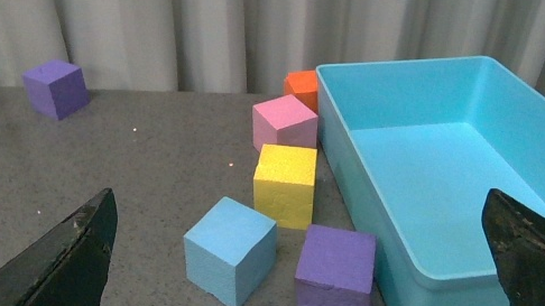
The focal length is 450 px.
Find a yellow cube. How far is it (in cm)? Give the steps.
Pixel: (284, 178)
Edges: (280, 226), (287, 145)
Size in pixels = √((287 − 280)² + (226 − 145)²) = 81 px
Actual size ≈ 8.2 cm
Distance = focal length × actual size ÷ size in pixels = 450 × 8.2 ÷ 81 = 45.6 cm
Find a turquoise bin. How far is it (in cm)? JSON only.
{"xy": [422, 135], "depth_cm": 60.5}
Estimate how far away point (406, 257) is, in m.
0.307
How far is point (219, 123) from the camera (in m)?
0.636
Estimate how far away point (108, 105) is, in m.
0.680
